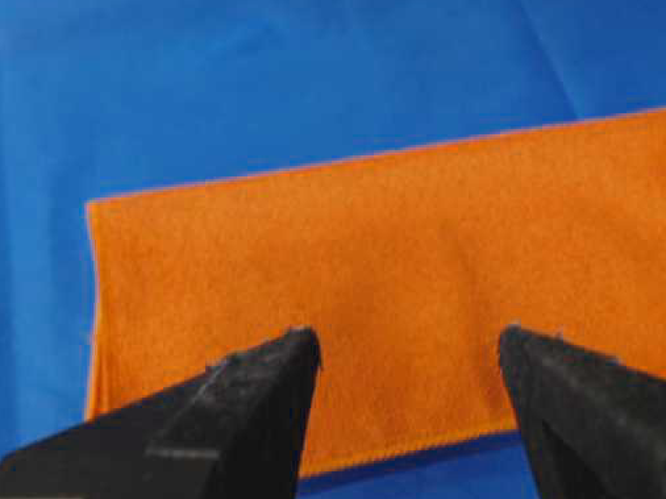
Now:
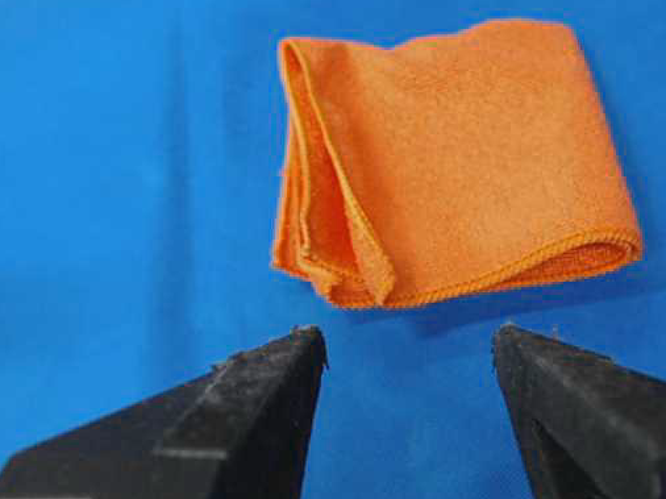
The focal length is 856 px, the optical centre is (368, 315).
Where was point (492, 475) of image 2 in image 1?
out of view
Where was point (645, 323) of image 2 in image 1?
[490, 480]
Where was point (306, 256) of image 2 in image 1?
hidden
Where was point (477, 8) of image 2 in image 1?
[317, 114]
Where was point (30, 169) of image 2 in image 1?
out of view
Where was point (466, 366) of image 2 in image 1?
out of view
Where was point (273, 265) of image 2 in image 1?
hidden
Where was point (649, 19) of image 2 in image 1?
[490, 128]
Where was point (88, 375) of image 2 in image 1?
out of view
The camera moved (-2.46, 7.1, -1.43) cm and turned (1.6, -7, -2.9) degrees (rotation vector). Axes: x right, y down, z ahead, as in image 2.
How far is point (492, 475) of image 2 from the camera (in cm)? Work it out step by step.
Same point in image 1: out of view, so can't triangulate
Estimated depth ~ 30.1 cm
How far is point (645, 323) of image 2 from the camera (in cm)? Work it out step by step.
Same point in image 1: (490, 480)
Lens distortion: small
With the camera's turn undone = (490, 480) rotated by (-1.6, 7, 2.9) degrees = (591, 518)
Parallax in y = 518 - 323 = 195 px
Pixels from centre = 518 - 315 = 203 px
Depth = (focal length * move down - pixels from centre * move ahead) / parallax = (856 * 7.1 - 203 * (-1.43)) / 195 = (6077.6 - (-290.29)) / 195 = 6367.89 / 195 = 32.7 cm
